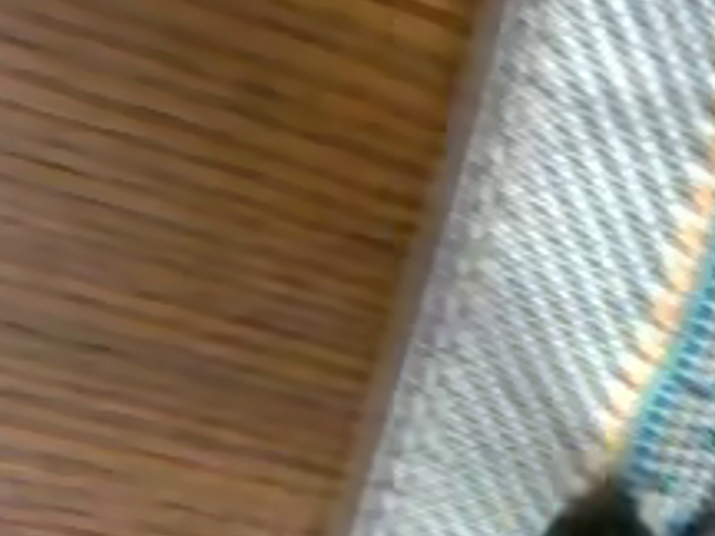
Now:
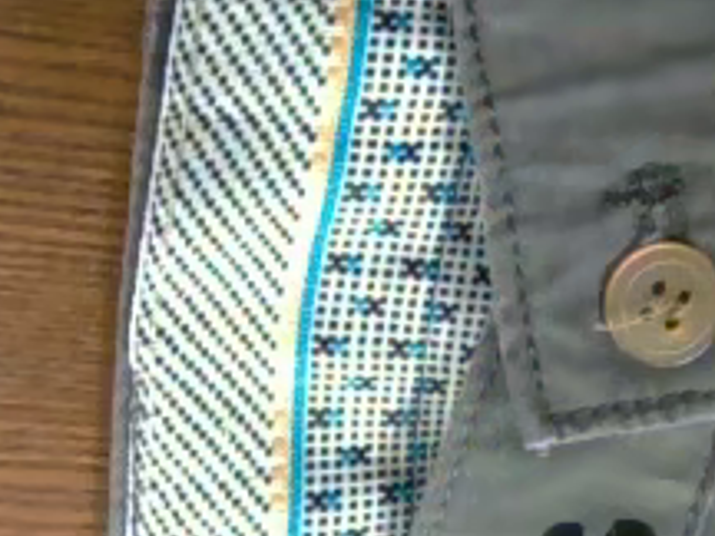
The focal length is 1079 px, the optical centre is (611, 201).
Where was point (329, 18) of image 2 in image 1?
out of view
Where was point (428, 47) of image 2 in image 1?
out of view
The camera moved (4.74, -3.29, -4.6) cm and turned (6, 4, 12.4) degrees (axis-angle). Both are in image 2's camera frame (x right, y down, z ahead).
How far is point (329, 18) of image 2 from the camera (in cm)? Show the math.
Match in image 1: out of view, so can't triangulate
Depth ≈ 12.5 cm
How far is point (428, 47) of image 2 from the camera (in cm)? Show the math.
Match in image 1: out of view, so can't triangulate
Depth ≈ 12.8 cm
